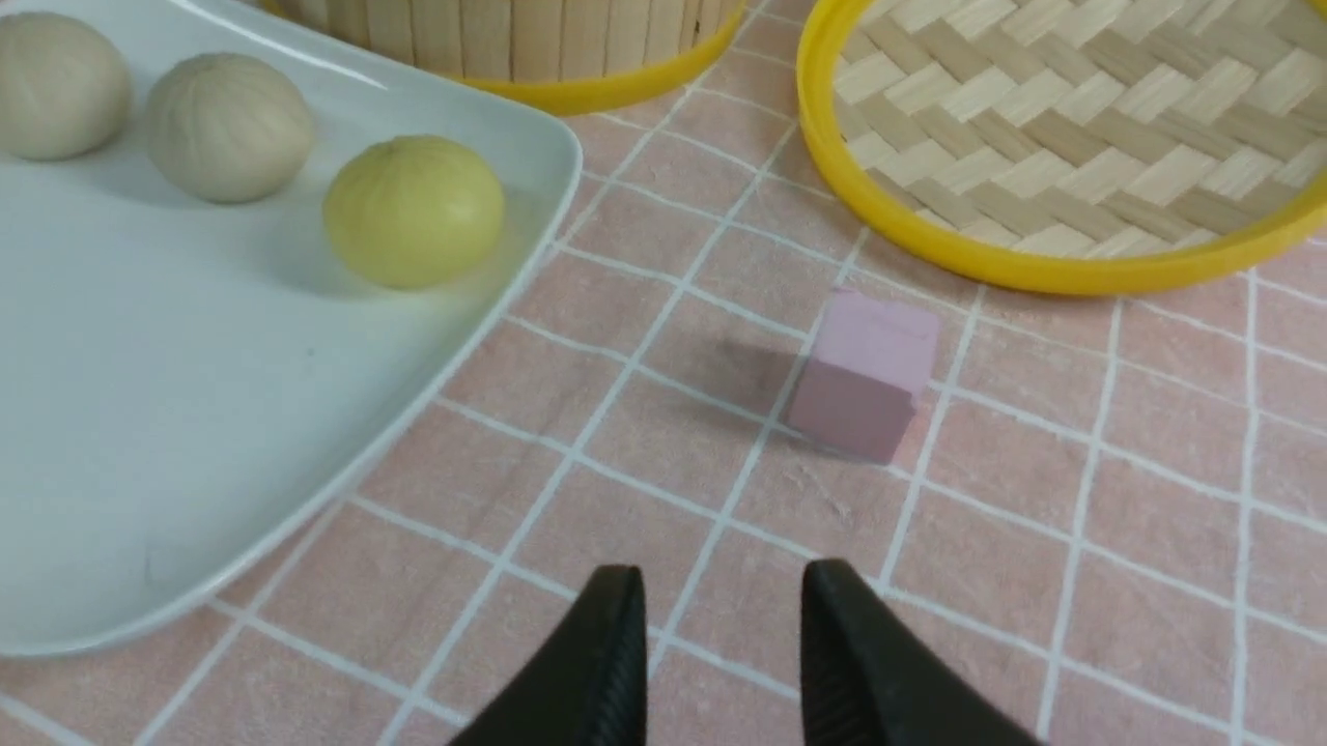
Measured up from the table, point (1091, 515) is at 0.0 in.
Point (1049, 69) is 1.0 in above the table.
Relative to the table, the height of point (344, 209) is 1.3 in.
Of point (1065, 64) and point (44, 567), point (44, 567) is lower.
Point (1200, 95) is 1.6 in above the table.
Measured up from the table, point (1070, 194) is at 0.7 in.
